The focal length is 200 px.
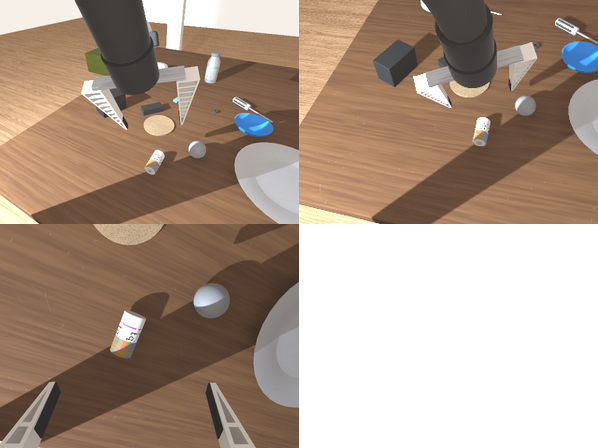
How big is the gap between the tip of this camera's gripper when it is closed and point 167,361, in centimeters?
14.2

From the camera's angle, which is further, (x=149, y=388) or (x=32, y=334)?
(x=149, y=388)

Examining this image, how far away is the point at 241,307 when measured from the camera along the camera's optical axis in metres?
0.265

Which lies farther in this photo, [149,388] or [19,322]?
[149,388]

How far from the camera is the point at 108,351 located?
0.824ft

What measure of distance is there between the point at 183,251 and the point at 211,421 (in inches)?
9.95

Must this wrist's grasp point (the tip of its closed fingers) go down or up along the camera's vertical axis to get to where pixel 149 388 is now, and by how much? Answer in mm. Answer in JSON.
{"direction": "down", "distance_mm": 39}

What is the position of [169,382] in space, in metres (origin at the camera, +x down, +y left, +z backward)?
(0.064, -0.027, -0.280)

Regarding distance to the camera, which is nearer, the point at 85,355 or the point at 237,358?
the point at 85,355

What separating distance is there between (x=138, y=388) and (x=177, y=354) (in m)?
0.069

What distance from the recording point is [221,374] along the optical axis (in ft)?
0.954

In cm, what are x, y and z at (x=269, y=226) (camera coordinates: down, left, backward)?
(-12.9, -14.2, -23.9)

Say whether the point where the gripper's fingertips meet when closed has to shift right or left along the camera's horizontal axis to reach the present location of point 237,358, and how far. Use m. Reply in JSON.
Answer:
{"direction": "right", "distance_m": 0.135}

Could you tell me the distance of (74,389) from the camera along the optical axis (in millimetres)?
258

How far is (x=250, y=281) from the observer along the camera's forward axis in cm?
25.6

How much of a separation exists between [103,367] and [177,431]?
0.156 meters

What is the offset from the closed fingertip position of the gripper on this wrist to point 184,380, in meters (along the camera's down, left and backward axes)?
(0.029, -0.059, -0.151)

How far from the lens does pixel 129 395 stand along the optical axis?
0.275 meters

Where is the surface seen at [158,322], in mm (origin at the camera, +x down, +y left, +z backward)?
(-17, -10, -251)

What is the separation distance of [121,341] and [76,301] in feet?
0.221

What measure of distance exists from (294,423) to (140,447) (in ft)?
0.876

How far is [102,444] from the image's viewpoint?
292 mm

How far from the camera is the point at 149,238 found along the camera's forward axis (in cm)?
21.6

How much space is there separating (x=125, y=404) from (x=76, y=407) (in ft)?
0.208

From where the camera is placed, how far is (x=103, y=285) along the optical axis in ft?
0.743
